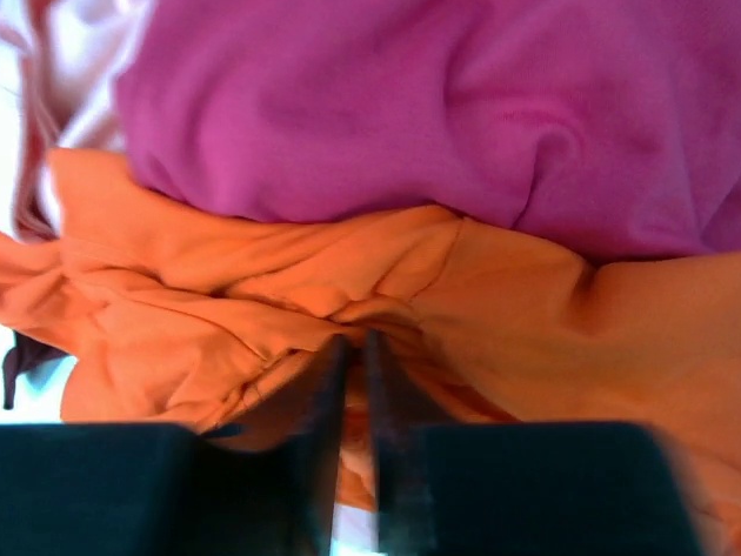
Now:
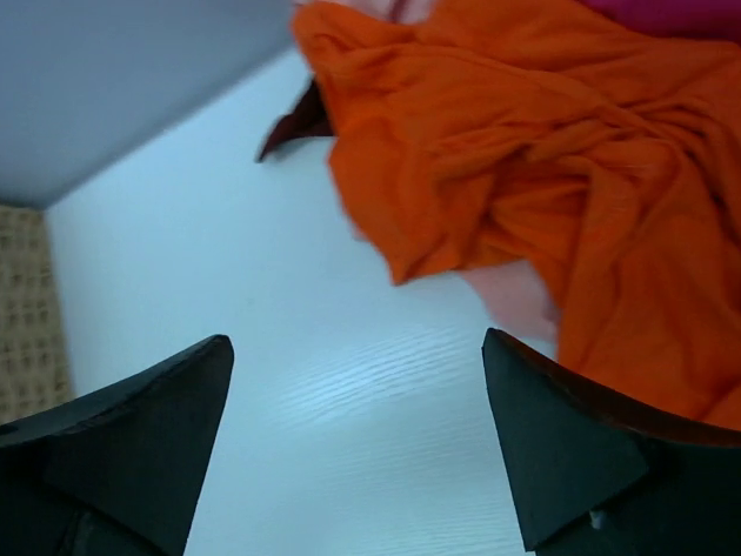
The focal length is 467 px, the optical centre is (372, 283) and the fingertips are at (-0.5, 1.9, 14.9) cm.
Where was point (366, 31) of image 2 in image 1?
[23, 255]
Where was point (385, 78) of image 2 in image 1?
[74, 304]
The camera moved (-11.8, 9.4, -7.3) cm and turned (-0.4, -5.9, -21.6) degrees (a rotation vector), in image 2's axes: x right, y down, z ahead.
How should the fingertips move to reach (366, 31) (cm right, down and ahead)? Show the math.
In image 1: (23, 255)
Lens distortion: small
Corrected for the turn = (23, 255) rotated by (0.4, 5.9, 21.6) degrees = (124, 144)
Shift in x = 124 - 366 = -242 px
Pixels from centre = 124 - 372 = -248 px
Depth = (focal length * move right - pixels from centre * move ahead) / shift = (467 * (-11.8) - (-248) * (-7.3)) / (-242) = (-5510.6 - 1810.4) / (-242) = -7321 / (-242) = 30.3 cm
Right of the camera ≈ -0.4 cm
Down from the camera ≈ -16.6 cm
Offset = (right, down, depth) - fingertips = (-0.4, -16.6, 30.3) - (-0.5, 1.9, 14.9) = (0.1, -18.5, 15.4) cm
If I closed now, would that point be between the fingertips? no
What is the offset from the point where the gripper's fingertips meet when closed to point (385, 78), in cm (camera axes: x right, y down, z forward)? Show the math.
In image 1: (74, 304)
Lens distortion: small
Corrected for the turn = (74, 304) rotated by (0.4, 5.9, 21.6) degrees = (149, 203)
Shift in x = 149 - 385 = -236 px
Pixels from centre = 149 - 372 = -223 px
Depth = (focal length * move right - pixels from centre * move ahead) / shift = (467 * (-11.8) - (-223) * (-7.3)) / (-236) = (-5510.6 - 1627.9) / (-236) = -7138.5 / (-236) = 30.2 cm
Right of the camera = (x - centre x) * depth / focal length = (385 - 372) * 30.2 / 467 = 0.8 cm
Down from the camera = (y - centre y) * depth / focal length = (78 - 283) * 30.2 / 467 = -13.3 cm
Offset = (right, down, depth) - fingertips = (0.8, -13.3, 30.2) - (-0.5, 1.9, 14.9) = (1.3, -15.2, 15.3) cm
If I closed now, would that point be between the fingertips? no
